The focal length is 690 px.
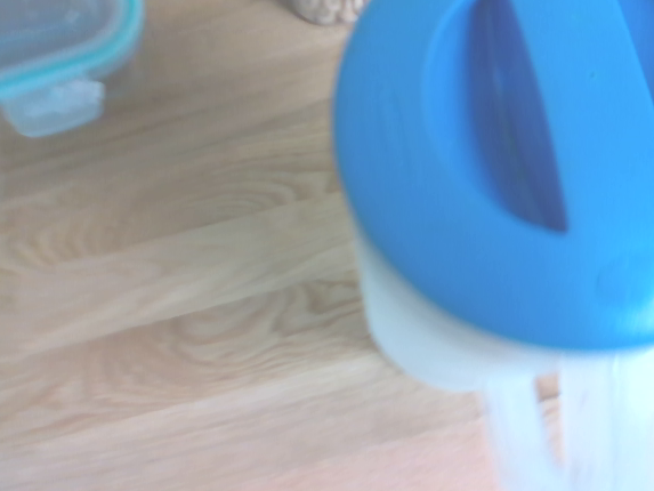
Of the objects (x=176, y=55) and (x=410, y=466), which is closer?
(x=410, y=466)

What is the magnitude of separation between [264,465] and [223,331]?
0.079m

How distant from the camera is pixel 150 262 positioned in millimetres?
420

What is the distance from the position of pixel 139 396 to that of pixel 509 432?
0.684ft

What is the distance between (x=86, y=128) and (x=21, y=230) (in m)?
0.075

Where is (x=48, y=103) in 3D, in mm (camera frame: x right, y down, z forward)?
(-154, -79, 389)

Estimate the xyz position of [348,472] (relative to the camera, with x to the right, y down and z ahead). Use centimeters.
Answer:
(1.2, 12.5, 38.3)

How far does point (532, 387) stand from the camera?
1.285 feet

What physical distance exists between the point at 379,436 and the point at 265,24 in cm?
27.1

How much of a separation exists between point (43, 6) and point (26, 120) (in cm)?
6.9

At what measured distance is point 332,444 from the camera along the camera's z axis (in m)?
0.387

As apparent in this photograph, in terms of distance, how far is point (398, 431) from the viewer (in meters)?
0.388

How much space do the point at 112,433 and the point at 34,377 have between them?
0.187 feet

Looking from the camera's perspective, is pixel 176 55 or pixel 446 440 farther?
pixel 176 55

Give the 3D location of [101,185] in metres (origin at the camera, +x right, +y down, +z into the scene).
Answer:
(-0.140, -0.037, 0.435)

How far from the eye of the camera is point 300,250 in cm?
41.8

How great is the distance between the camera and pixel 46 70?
38.0 cm

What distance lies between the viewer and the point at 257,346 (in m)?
0.403

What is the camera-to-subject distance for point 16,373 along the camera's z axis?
0.406m

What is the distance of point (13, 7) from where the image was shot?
1.324 feet
